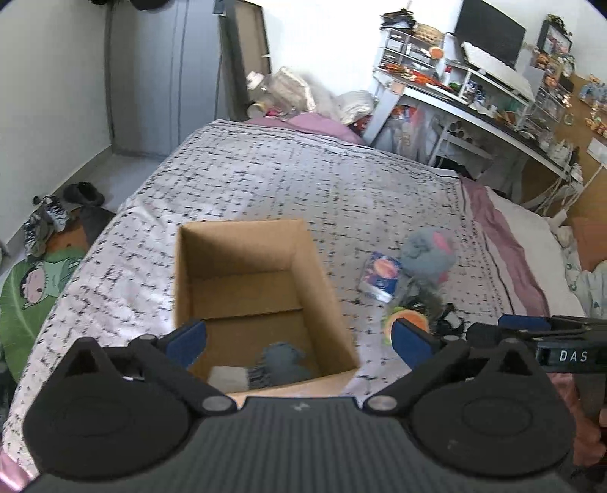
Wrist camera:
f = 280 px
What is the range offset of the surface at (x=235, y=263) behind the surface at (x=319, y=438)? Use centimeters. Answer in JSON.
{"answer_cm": 31.7}
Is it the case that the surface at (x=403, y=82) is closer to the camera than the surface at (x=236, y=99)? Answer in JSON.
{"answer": true}
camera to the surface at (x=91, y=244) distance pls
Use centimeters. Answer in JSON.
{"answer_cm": 90.4}
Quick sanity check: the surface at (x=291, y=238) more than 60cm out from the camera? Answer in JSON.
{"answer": false}
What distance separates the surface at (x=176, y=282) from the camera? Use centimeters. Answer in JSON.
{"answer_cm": 25.2}
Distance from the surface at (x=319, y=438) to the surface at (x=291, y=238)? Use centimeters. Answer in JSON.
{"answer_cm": 31.5}
